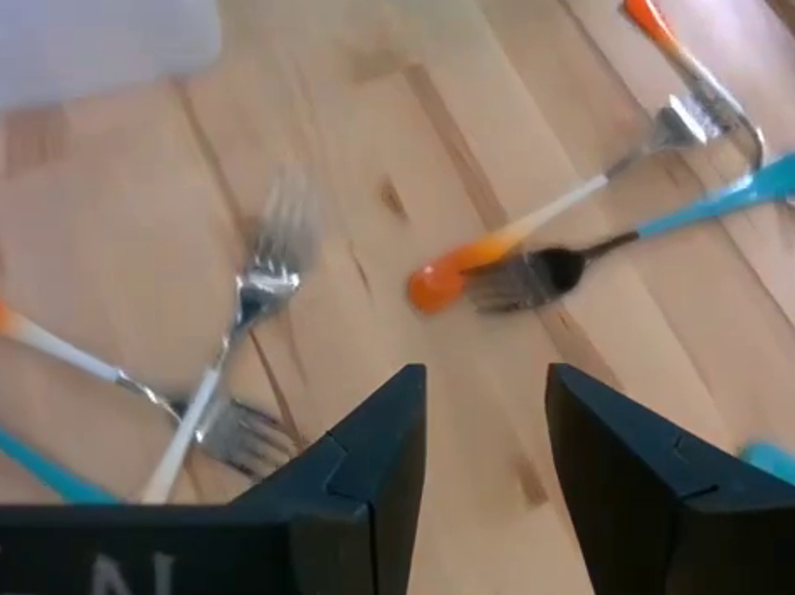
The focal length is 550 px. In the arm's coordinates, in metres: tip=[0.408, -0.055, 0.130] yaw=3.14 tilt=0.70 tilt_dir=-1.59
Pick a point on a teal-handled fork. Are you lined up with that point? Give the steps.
Teal-handled fork: pixel (515, 284)
Where the gripper would land if it went straight down: (468, 443)
Offset right in the image ≈ 0.023 m
Offset up in the image ≈ 0.071 m
Image right, in the arm's axes = (cos(yaw), sin(yaw)) = (cos(3.14), sin(3.14)) = (-1.000, 0.002)
Image up, in the arm's axes = (-sin(yaw), cos(yaw)) = (-0.002, -1.000)
Move = offset right × image right + offset up × image up = 0.023 × (-1.000, 0.002) + 0.071 × (-0.002, -1.000) = (-0.023, -0.071) m
Goal = tip + move = (0.408, -0.055) + (-0.023, -0.071) = (0.385, -0.126) m
Distance to move = √((-0.023)² + (-0.071)²) = 0.075 m
Lined up (within 0.02 m)? 0.075 ≥ 0.02, so no
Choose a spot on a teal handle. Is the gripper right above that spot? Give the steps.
Teal handle: pixel (789, 177)
Where the gripper would land if it went straight down: (468, 443)
Offset right in the image ≈ 0.166 m
Offset up in the image ≈ 0.130 m
Image right, in the arm's axes = (cos(yaw), sin(yaw)) = (cos(3.14), sin(3.14)) = (-1.000, 0.002)
Image up, in the arm's axes = (-sin(yaw), cos(yaw)) = (-0.002, -1.000)
Move = offset right × image right + offset up × image up = 0.166 × (-1.000, 0.002) + 0.130 × (-0.002, -1.000) = (-0.166, -0.130) m
Goal = tip + move = (0.408, -0.055) + (-0.166, -0.130) = (0.242, -0.185) m
Distance to move = √((-0.166)² + (-0.130)²) = 0.211 m
Lined up (within 0.02 m)? 0.211 ≥ 0.02, so no
